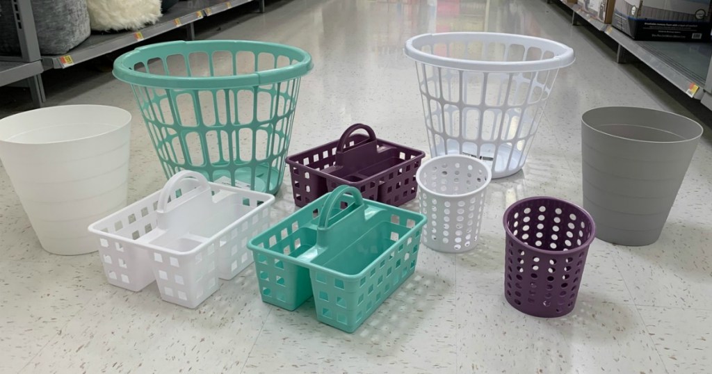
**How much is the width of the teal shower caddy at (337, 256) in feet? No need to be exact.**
1

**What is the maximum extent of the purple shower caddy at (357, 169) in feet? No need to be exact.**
1

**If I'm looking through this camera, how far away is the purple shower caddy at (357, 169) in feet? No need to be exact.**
6

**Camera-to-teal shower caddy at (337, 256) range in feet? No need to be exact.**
5

